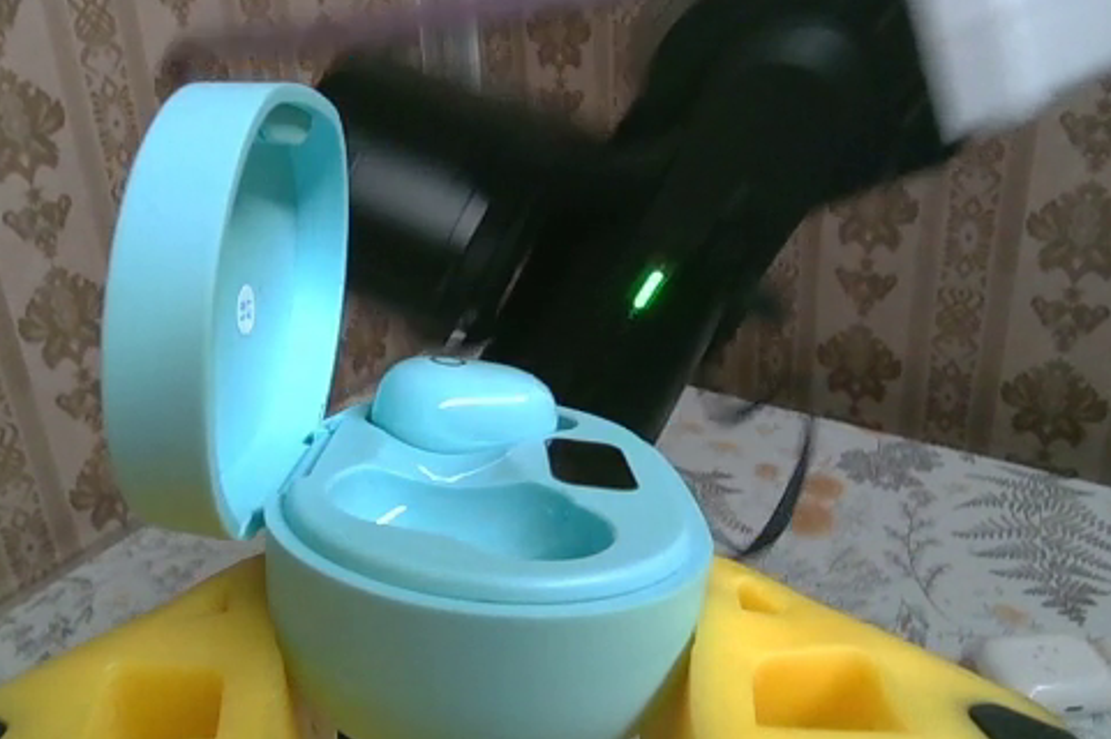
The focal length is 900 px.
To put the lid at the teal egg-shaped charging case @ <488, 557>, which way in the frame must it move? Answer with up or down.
down

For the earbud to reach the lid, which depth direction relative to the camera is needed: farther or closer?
closer

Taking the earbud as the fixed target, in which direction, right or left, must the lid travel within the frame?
right

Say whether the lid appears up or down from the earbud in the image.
up

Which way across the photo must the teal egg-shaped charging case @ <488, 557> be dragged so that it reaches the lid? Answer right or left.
left

